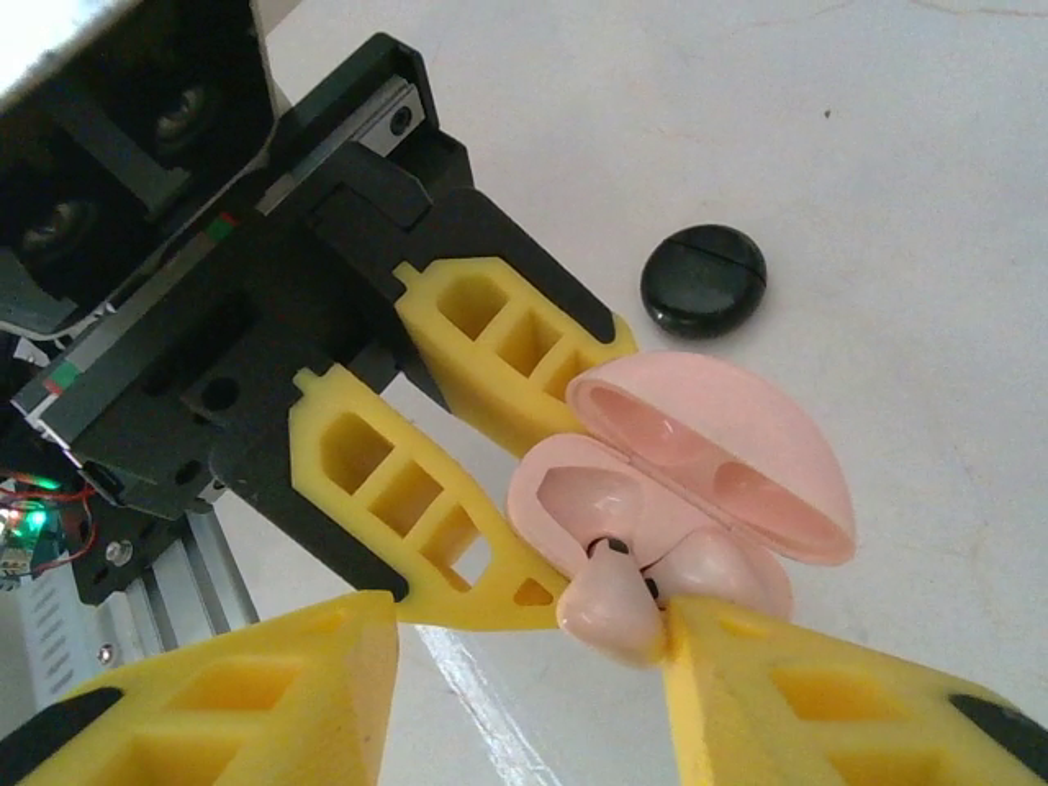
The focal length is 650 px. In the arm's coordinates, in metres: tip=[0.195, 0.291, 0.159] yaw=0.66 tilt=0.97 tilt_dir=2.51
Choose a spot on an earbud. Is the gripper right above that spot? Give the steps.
Earbud: at (606, 609)
Going straight down, the gripper lands at: (557, 630)
Error right in the image ≈ 0.013 m
Error up in the image ≈ 0.002 m
Image right, in the arm's axes = (cos(yaw), sin(yaw)) = (cos(0.66), sin(0.66)) = (0.790, 0.613)
Image up, in the arm's axes = (-sin(yaw), cos(yaw)) = (-0.613, 0.790)
Move = error right × image right + error up × image up = 0.013 × (0.790, 0.613) + 0.002 × (-0.613, 0.790) = (0.009, 0.010) m
New position = tip + move = (0.195, 0.291) + (0.009, 0.010) = (0.204, 0.301) m
Distance to move = √(0.009² + 0.010²) = 0.013 m
Lined up (within 0.02 m)? 0.013 < 0.02, so yes
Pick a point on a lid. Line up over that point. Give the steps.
Lid: at (696, 421)
Going straight down, the gripper lands at: (557, 630)
Error right in the image ≈ 0.027 m
Error up in the image ≈ 0.026 m
Image right, in the arm's axes = (cos(yaw), sin(yaw)) = (cos(0.66), sin(0.66)) = (0.790, 0.613)
Image up, in the arm's axes = (-sin(yaw), cos(yaw)) = (-0.613, 0.790)
Move = error right × image right + error up × image up = 0.027 × (0.790, 0.613) + 0.026 × (-0.613, 0.790) = (0.005, 0.037) m
New position = tip + move = (0.195, 0.291) + (0.005, 0.037) = (0.200, 0.328) m
Distance to move = √(0.005² + 0.037²) = 0.037 m
Lined up already (within 0.02 m)? 0.037 ≥ 0.02, so no
